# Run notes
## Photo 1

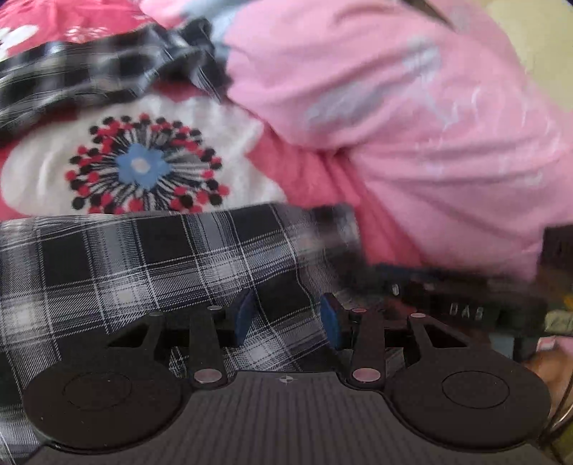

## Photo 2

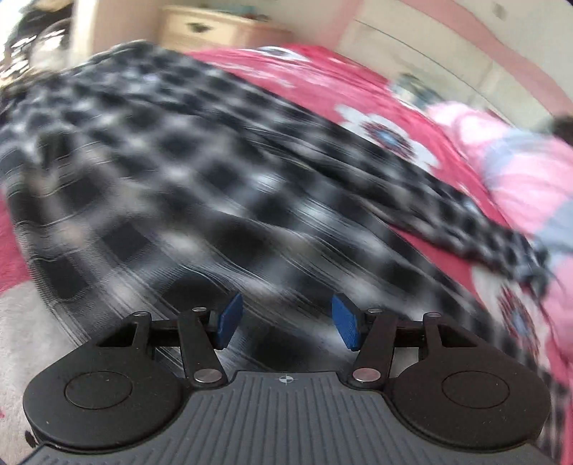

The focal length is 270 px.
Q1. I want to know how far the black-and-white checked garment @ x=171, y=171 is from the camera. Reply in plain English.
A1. Somewhere near 21.1 cm.

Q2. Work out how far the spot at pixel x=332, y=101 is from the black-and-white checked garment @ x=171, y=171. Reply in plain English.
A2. It's about 41.9 cm.

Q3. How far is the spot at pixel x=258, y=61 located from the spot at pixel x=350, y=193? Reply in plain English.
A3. Approximately 46.7 cm.

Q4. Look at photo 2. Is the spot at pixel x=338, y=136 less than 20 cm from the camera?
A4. nope

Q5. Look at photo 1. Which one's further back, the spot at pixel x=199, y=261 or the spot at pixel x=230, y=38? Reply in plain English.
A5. The spot at pixel x=230, y=38 is further away.

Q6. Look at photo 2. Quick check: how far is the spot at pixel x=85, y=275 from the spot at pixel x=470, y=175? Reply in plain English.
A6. The distance is about 73.5 cm.

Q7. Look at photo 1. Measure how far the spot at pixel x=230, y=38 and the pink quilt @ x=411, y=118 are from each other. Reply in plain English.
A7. Best guess: 17.5 cm.

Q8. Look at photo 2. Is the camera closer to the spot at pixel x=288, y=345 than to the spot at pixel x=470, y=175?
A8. yep

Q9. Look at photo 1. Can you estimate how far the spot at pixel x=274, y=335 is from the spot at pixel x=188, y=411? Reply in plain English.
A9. 10.1 cm

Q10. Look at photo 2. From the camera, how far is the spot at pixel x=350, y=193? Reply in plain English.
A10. Roughly 26.9 cm from the viewpoint.

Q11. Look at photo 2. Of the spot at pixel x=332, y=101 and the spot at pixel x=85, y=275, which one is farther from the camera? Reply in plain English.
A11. The spot at pixel x=332, y=101.

